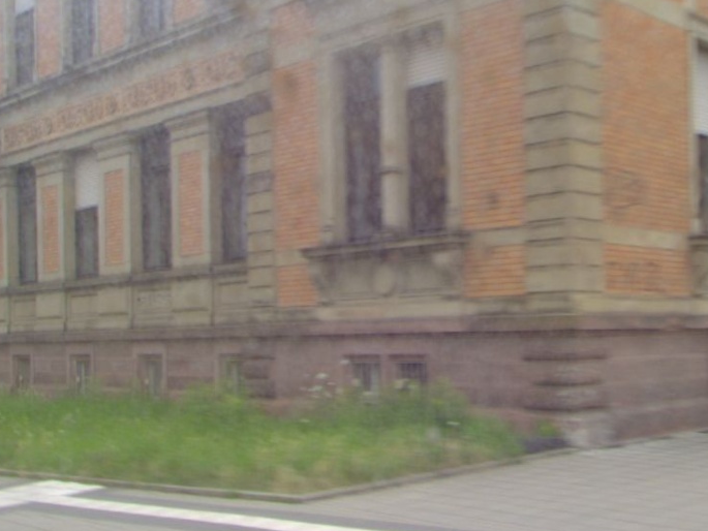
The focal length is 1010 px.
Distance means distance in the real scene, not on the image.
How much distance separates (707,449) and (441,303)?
3664 millimetres

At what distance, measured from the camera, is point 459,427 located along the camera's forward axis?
36.0 ft

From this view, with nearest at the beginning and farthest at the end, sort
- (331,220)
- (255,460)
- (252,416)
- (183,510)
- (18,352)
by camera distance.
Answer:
(183,510), (255,460), (252,416), (331,220), (18,352)

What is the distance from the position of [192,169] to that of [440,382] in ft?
26.9

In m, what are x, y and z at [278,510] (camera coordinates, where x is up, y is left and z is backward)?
(-1.89, 0.60, -8.05)

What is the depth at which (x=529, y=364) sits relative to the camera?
1188cm

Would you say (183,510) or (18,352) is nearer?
(183,510)

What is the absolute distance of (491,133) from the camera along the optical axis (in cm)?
1251

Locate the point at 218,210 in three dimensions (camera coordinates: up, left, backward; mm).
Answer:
(918, 2368, -18079)

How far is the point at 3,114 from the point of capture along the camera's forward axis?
78.5ft

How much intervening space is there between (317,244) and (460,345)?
3.08m

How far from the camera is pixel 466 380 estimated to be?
12593 mm

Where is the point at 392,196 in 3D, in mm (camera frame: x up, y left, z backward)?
(875, -522, -13745)

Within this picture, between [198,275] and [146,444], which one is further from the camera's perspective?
[198,275]

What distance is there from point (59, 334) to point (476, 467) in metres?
13.7

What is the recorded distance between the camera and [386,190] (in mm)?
13792

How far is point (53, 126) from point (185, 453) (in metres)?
14.0

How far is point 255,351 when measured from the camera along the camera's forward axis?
15544mm

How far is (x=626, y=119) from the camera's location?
12.6m

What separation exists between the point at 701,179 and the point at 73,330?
1295 centimetres

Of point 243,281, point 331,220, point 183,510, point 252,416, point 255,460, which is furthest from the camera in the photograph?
point 243,281

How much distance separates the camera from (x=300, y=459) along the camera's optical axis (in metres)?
9.43

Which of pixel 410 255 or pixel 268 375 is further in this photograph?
pixel 268 375
